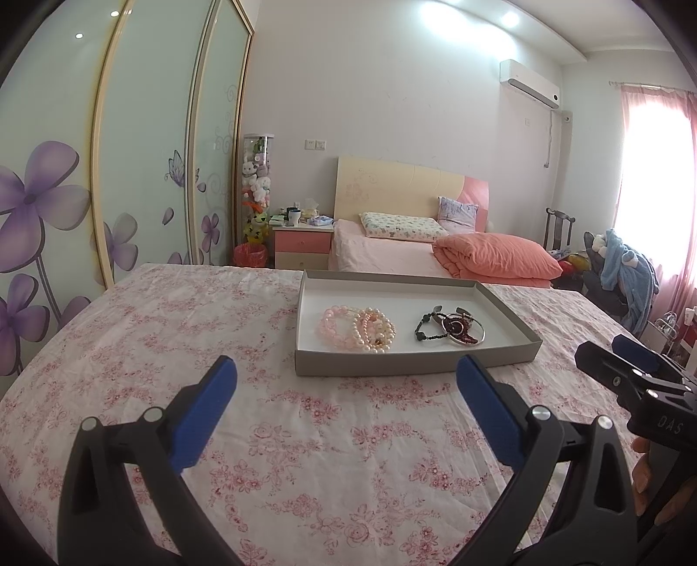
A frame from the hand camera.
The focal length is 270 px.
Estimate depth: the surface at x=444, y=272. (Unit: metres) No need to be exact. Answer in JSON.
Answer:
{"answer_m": 1.45}
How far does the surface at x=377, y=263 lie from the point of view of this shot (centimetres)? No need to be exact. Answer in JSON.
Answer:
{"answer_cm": 146}
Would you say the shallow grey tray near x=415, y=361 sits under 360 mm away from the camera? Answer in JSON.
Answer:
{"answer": true}
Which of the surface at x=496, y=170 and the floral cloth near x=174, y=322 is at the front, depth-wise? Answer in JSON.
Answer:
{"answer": "floral cloth near x=174, y=322"}
